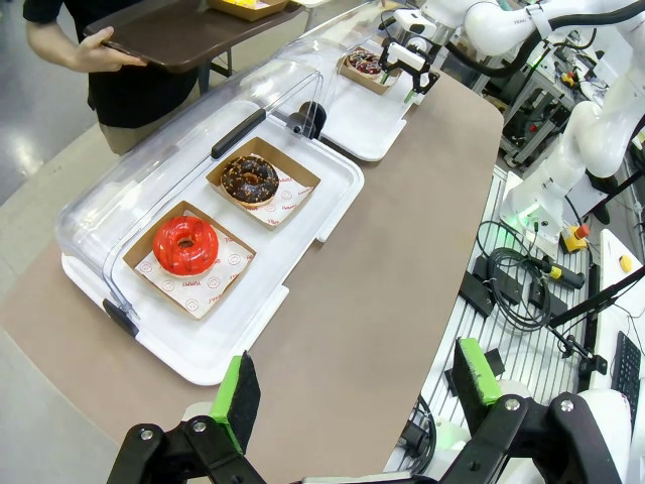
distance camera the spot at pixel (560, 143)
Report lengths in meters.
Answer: 0.808m
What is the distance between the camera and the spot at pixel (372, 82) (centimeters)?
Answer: 79.2cm
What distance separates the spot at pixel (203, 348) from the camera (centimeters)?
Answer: 44.3cm
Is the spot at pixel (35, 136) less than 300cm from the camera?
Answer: yes
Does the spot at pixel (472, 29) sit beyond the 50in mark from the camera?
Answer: no
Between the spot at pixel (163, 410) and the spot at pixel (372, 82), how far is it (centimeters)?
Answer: 77.8cm
